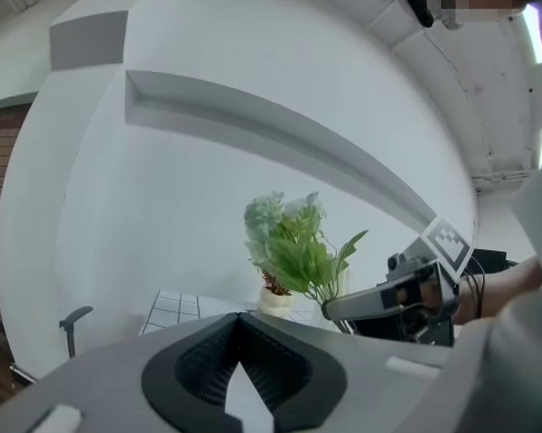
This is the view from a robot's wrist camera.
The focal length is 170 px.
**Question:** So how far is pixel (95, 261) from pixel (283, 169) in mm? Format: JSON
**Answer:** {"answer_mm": 879}

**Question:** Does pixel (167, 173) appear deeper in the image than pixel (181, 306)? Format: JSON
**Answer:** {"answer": true}

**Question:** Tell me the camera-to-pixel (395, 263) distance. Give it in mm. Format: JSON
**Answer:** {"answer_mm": 207}

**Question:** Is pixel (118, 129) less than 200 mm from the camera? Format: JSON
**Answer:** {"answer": false}

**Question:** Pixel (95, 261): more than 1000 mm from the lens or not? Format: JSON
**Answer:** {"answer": false}

